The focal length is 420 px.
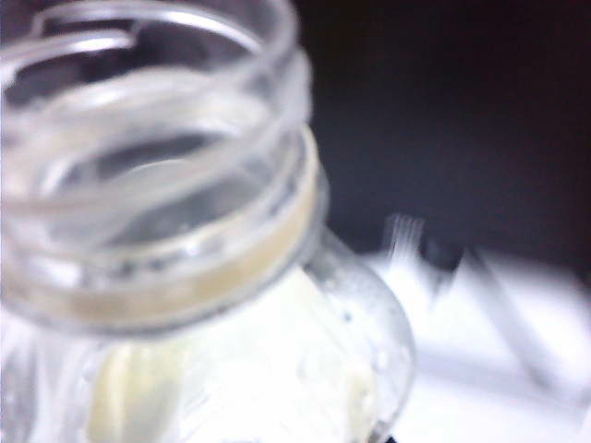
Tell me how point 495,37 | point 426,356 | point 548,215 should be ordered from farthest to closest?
point 426,356 > point 548,215 > point 495,37

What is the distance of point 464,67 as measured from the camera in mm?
178

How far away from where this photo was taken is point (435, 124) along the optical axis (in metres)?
0.200

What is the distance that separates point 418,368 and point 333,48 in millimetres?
230

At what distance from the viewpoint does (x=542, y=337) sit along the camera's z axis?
1.148 ft

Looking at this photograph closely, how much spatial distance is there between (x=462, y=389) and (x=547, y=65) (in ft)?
0.750

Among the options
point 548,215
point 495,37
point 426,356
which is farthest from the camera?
point 426,356

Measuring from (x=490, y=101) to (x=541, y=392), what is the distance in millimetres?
240

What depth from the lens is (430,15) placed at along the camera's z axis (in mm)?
166

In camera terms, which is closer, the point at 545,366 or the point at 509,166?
the point at 509,166

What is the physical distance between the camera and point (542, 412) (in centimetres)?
30.2

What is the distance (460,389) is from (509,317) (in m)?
0.091

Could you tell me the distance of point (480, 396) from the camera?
30.3 cm

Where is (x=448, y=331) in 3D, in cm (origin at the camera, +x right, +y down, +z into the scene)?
(11.7, 8.9, 33.5)

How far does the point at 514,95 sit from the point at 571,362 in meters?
0.262

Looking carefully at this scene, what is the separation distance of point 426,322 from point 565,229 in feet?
0.460

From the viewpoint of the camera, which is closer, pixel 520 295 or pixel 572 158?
pixel 572 158

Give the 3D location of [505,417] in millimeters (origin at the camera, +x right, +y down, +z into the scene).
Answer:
(144, 139, 296)

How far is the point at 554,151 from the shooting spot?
197mm

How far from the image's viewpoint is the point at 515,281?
386 millimetres

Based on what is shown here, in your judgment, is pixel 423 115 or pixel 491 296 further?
pixel 491 296

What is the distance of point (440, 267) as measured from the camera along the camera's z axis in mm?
379

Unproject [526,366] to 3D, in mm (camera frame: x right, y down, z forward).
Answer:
(175, 114, 327)
